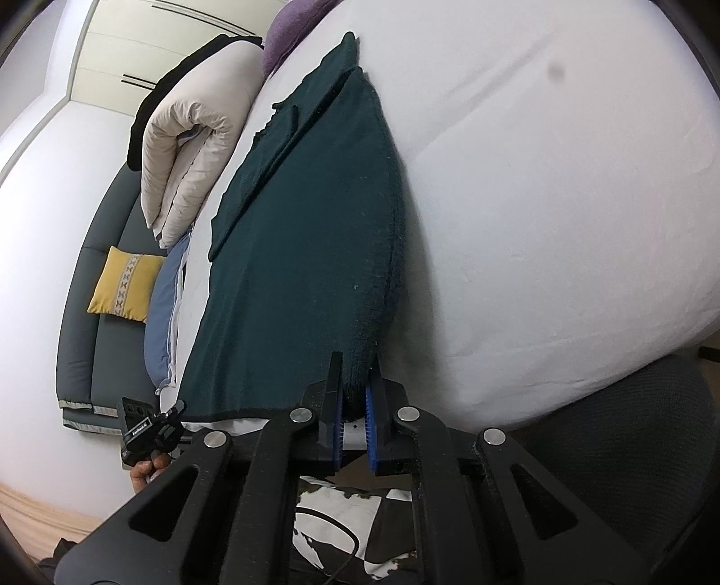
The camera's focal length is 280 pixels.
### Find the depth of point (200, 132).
77.9 cm

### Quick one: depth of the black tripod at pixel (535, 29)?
Black tripod not found

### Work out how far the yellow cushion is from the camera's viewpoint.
112.6 cm

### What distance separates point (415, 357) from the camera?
15.1 cm

